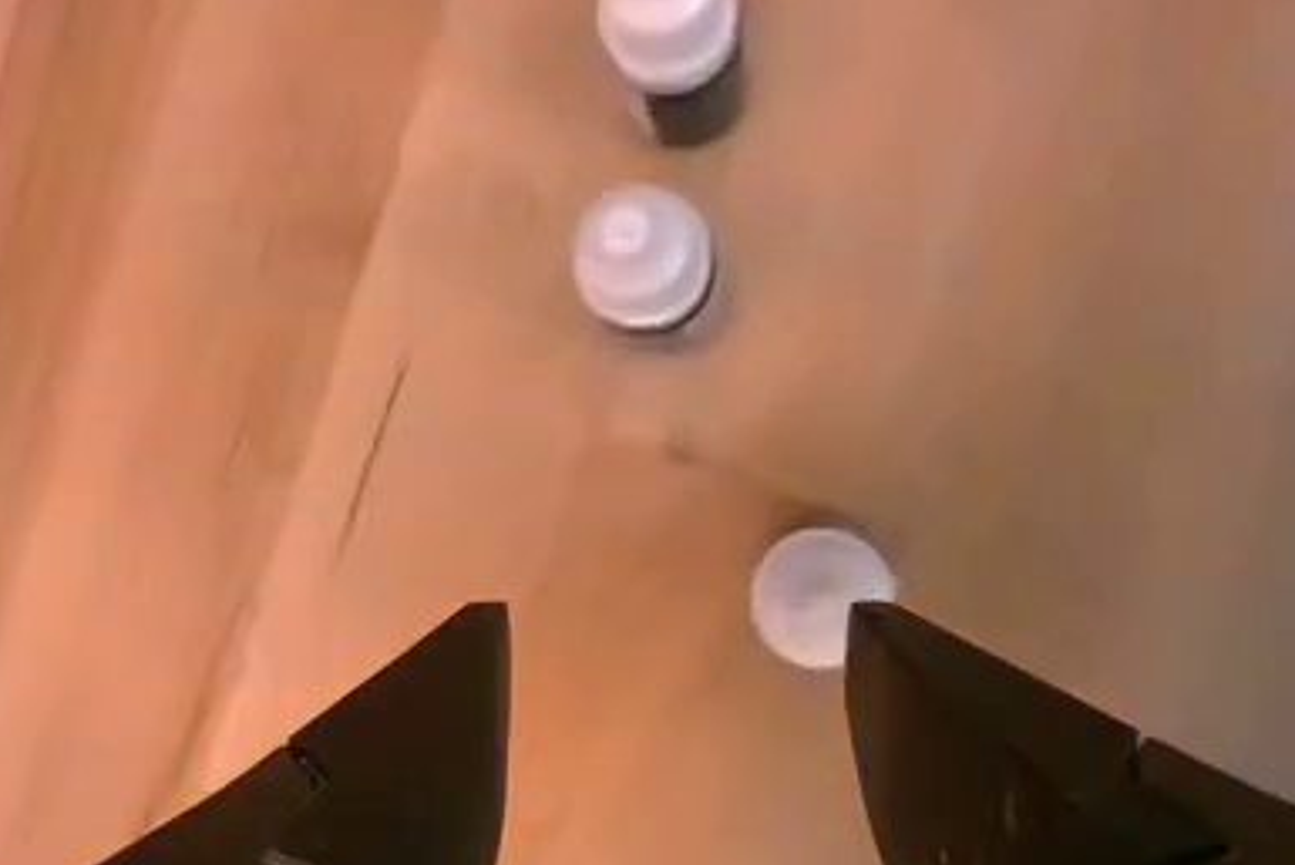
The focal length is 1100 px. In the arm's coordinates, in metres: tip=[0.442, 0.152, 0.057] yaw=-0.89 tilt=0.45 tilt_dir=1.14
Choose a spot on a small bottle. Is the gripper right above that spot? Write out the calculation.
Small bottle: pixel (664, 11)
Where the gripper would land: (747, 616)
Gap right in the image: about -0.007 m
Gap up in the image: about 0.076 m
Image right, in the arm's axes = (cos(yaw), sin(yaw)) = (cos(-0.89), sin(-0.89)) = (0.629, -0.777)
Image up, in the arm's axes = (-sin(yaw), cos(yaw)) = (0.777, 0.629)
Move = gap right * image right + gap up * image up = -0.007 * (0.629, -0.777) + 0.076 * (0.777, 0.629) = (0.055, 0.053) m
Goal = tip + move = (0.442, 0.152) + (0.055, 0.053) = (0.497, 0.205) m
Length of the move = sqrt(0.055^2 + 0.053^2) = 0.076 m
Lined up (within 0.02 m)? 0.076 >= 0.02, so no
